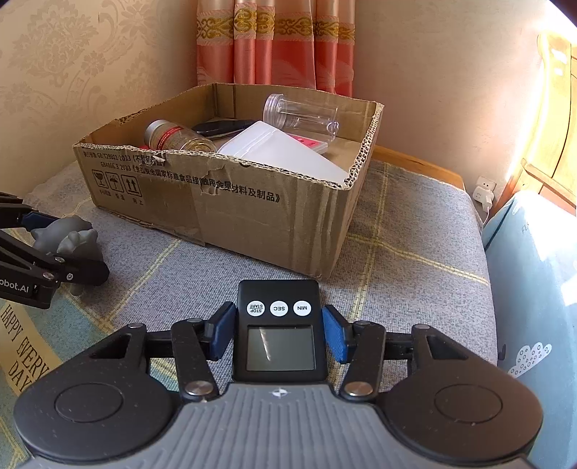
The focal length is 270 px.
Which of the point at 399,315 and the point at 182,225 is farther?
the point at 182,225

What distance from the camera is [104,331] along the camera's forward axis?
14.2cm

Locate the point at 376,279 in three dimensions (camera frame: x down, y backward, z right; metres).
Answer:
(0.032, -0.189, 0.064)

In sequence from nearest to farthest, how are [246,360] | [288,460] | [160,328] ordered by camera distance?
[288,460] → [246,360] → [160,328]

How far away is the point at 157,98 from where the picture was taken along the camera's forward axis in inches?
18.12

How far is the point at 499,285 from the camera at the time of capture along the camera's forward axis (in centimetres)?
59.2

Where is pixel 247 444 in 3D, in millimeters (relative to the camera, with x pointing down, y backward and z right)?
(38, -38, -7)

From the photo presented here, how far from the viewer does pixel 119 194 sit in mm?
203

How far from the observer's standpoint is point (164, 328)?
0.494 ft

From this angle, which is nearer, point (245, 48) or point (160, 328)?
point (160, 328)

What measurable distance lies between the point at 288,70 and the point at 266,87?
334 millimetres

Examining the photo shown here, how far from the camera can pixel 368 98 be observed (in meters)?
0.888

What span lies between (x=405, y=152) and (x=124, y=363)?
109.1 centimetres

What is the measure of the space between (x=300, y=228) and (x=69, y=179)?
0.322m

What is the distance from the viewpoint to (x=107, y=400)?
4.2 centimetres

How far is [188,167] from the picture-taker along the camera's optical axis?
15.6 cm

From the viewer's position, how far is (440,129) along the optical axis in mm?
840

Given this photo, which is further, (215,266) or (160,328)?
(215,266)

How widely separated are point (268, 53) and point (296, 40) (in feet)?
0.404

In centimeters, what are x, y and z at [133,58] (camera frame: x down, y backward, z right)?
(-33.3, -35.9, -28.2)

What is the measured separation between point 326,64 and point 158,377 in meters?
0.747

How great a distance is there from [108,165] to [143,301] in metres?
0.117

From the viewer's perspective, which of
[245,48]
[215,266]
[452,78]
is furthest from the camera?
[452,78]
